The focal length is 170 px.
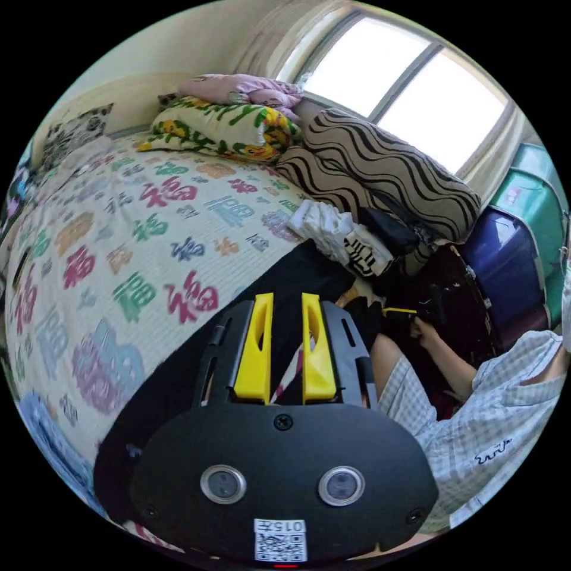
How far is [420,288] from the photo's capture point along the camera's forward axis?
0.745 m

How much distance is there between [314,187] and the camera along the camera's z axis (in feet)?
3.023

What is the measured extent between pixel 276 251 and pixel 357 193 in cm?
69.3

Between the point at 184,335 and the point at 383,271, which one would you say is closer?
the point at 184,335

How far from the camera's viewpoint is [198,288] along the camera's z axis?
1.268 feet

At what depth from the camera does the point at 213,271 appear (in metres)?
0.427

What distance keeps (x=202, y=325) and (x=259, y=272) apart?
0.224 m

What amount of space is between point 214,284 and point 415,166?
113.4 cm

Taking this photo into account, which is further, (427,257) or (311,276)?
(427,257)

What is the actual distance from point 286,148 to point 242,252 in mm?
1003

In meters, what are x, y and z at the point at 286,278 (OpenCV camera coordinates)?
(-0.005, -0.041, 0.514)

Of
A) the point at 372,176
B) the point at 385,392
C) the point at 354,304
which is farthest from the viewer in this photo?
the point at 372,176

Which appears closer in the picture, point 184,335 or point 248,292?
point 184,335

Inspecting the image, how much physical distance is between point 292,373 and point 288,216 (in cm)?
63.0

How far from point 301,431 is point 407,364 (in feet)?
1.930

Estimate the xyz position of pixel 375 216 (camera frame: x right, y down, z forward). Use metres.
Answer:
(0.324, -0.283, 0.541)

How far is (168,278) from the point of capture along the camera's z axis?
0.361 meters

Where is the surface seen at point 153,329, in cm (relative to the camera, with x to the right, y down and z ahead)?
(-30.2, 8.3, 29.4)

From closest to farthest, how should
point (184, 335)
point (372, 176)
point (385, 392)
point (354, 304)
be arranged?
point (184, 335)
point (385, 392)
point (354, 304)
point (372, 176)

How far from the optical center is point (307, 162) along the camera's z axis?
88.2 cm

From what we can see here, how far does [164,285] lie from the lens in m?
0.350

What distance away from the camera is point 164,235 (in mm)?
407

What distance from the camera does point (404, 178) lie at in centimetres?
66.3
